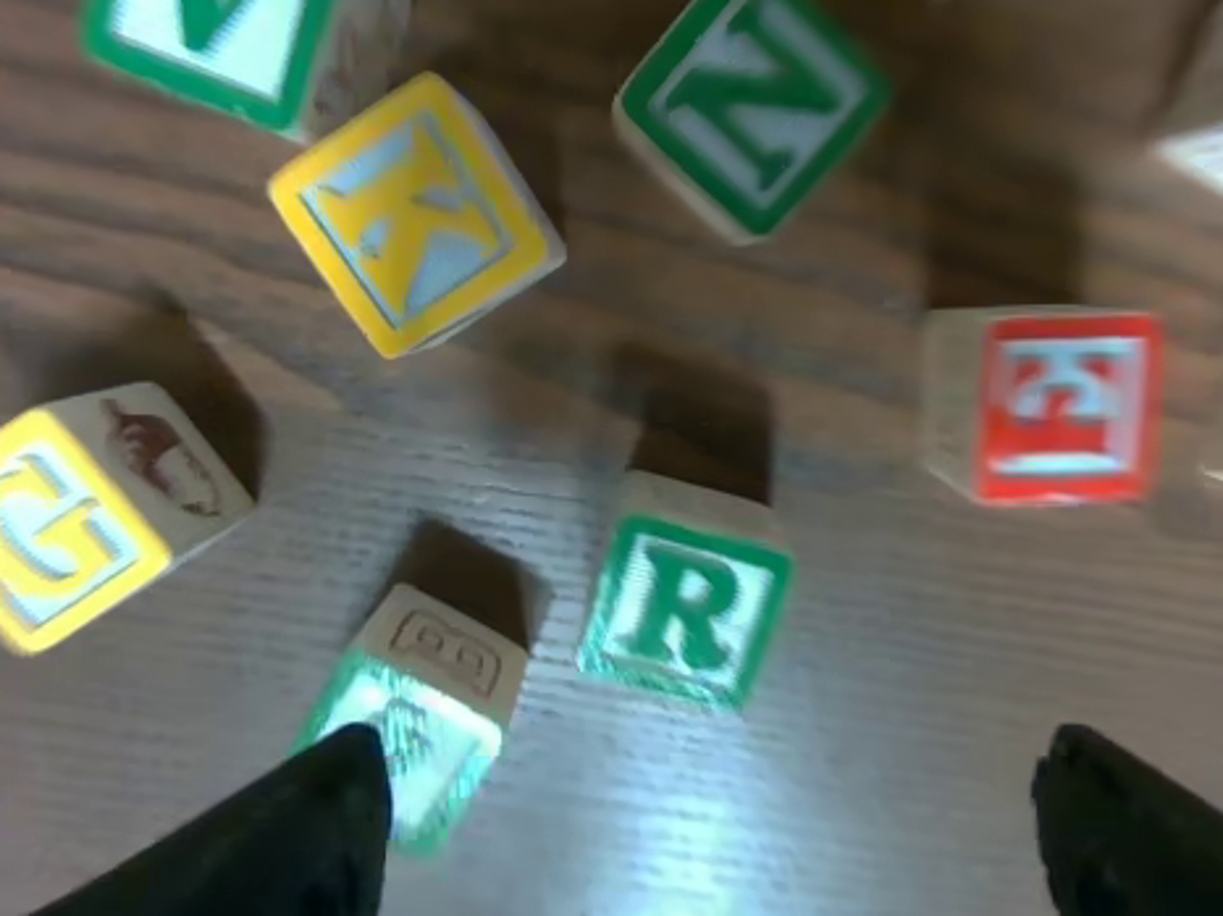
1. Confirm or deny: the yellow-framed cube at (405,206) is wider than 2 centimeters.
yep
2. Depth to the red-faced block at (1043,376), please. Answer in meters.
around 0.134 meters
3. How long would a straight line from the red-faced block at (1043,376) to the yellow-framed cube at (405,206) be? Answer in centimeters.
around 10.0 centimeters
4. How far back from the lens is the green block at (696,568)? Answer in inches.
around 5.4 inches
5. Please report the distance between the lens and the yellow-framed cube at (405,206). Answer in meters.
around 0.122 meters
